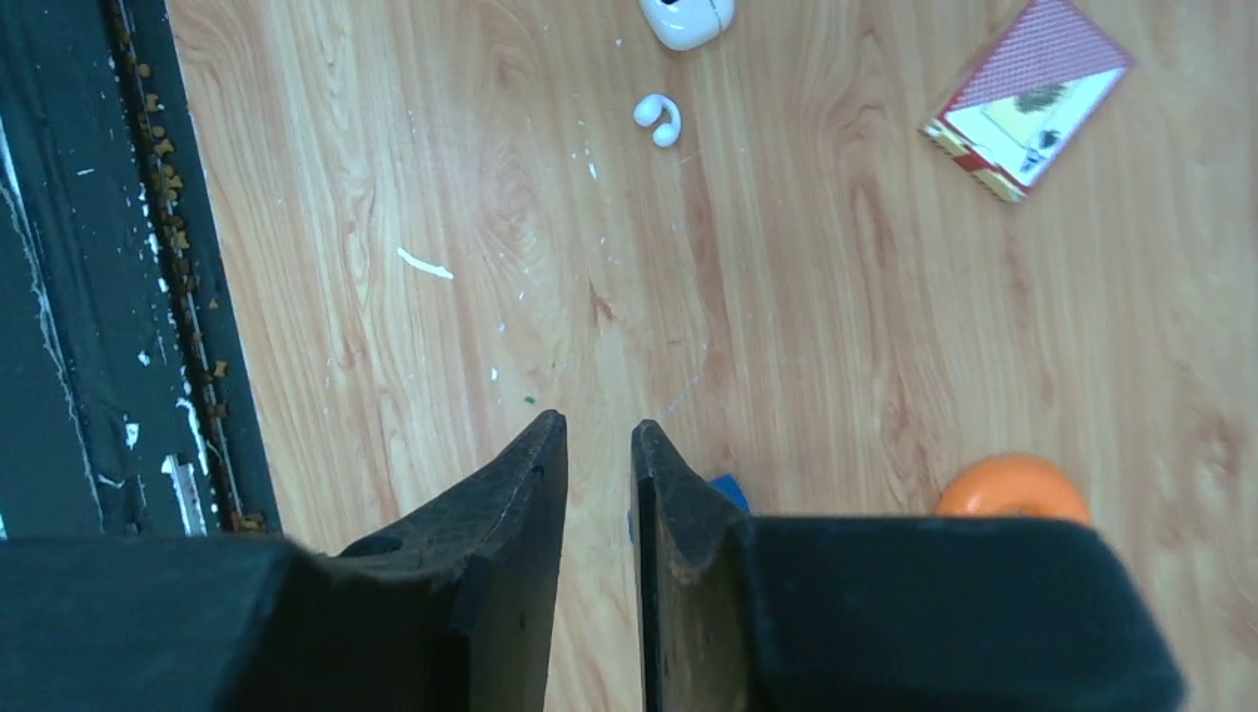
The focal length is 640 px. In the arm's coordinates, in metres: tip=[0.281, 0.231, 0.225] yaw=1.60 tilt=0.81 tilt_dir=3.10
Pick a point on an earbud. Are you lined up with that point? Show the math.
Earbud: at (649, 110)
Going straight down, the gripper lands at: (591, 358)
Offset right in the picture ≈ 0.032 m
Offset up in the picture ≈ 0.133 m
Picture right, in the arm's axes = (cos(yaw), sin(yaw)) = (cos(1.60), sin(1.60)) = (-0.029, 1.000)
Picture up, in the arm's axes = (-sin(yaw), cos(yaw)) = (-1.000, -0.029)
Move = offset right · picture right + offset up · picture up = 0.032 · (-0.029, 1.000) + 0.133 · (-1.000, -0.029) = (-0.134, 0.028) m
Goal = tip + move = (0.281, 0.231) + (-0.134, 0.028) = (0.147, 0.259) m
Length of the move = √((-0.134)² + 0.028²) = 0.137 m
Lined up (within 0.02 m)? 0.137 ≥ 0.02, so no
